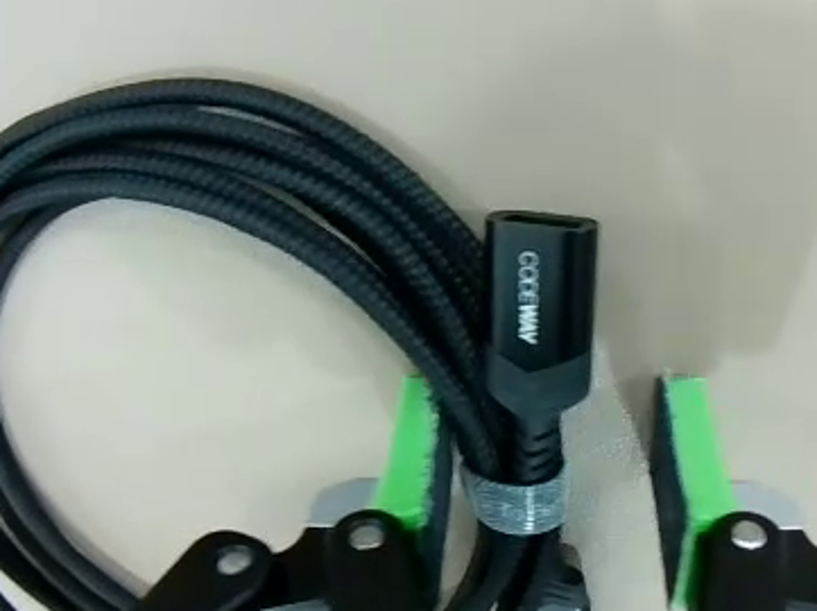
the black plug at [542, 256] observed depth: 12 cm
